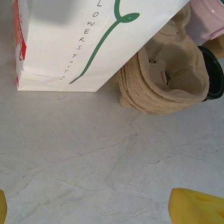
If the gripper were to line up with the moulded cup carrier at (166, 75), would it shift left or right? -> For the moulded cup carrier at (166, 75), it's right.
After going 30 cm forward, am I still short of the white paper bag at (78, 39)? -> no
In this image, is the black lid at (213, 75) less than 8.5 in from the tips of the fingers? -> no
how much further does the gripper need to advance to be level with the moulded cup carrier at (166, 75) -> 23.0 cm ahead.
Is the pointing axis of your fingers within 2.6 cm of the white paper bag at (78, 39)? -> no
